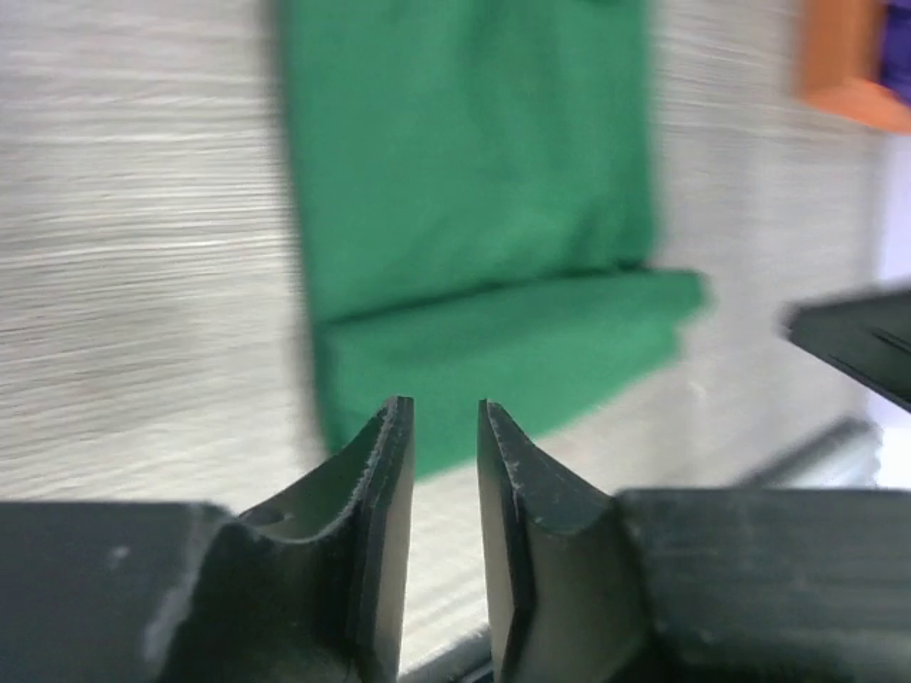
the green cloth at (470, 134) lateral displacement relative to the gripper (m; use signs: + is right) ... 0.011
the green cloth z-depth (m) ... 0.254
